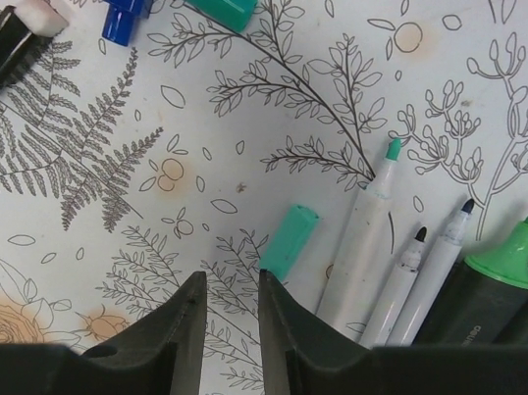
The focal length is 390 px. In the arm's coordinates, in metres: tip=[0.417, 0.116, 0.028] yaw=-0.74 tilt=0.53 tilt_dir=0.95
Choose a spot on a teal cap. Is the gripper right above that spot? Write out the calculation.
Teal cap: pixel (290, 237)
Where the gripper would land: (234, 264)
Gap right in the image ≈ 0.022 m
Gap up in the image ≈ 0.016 m
Image right, in the arm's axes = (cos(yaw), sin(yaw)) = (cos(-0.74), sin(-0.74)) = (0.738, -0.674)
Image up, in the arm's axes = (-sin(yaw), cos(yaw)) = (0.674, 0.738)
Move = gap right · image right + gap up · image up = 0.022 · (0.738, -0.674) + 0.016 · (0.674, 0.738) = (0.027, -0.003) m
Goal = tip + move = (0.417, 0.116) + (0.027, -0.003) = (0.444, 0.113) m
Length of the move = √(0.027² + (-0.003)²) = 0.027 m
Lined up (within 0.02 m)? 0.027 ≥ 0.02, so no
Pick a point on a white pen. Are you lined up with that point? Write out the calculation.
White pen: pixel (404, 273)
Where the gripper would land: (234, 264)
Gap right in the image ≈ 0.068 m
Gap up in the image ≈ 0.001 m
Image right, in the arm's axes = (cos(yaw), sin(yaw)) = (cos(-0.74), sin(-0.74)) = (0.738, -0.674)
Image up, in the arm's axes = (-sin(yaw), cos(yaw)) = (0.674, 0.738)
Move = gap right · image right + gap up · image up = 0.068 · (0.738, -0.674) + 0.001 · (0.674, 0.738) = (0.051, -0.045) m
Goal = tip + move = (0.417, 0.116) + (0.051, -0.045) = (0.468, 0.071) m
Length of the move = √(0.051² + (-0.045)²) = 0.068 m
Lined up (within 0.02 m)? 0.068 ≥ 0.02, so no
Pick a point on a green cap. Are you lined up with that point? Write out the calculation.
Green cap: pixel (504, 264)
Where the gripper would land: (234, 264)
Gap right in the image ≈ 0.100 m
Gap up in the image ≈ 0.010 m
Image right, in the arm's axes = (cos(yaw), sin(yaw)) = (cos(-0.74), sin(-0.74)) = (0.738, -0.674)
Image up, in the arm's axes = (-sin(yaw), cos(yaw)) = (0.674, 0.738)
Move = gap right · image right + gap up · image up = 0.100 · (0.738, -0.674) + 0.010 · (0.674, 0.738) = (0.081, -0.060) m
Goal = tip + move = (0.417, 0.116) + (0.081, -0.060) = (0.498, 0.056) m
Length of the move = √(0.081² + (-0.060)²) = 0.101 m
Lined up (within 0.02 m)? 0.101 ≥ 0.02, so no
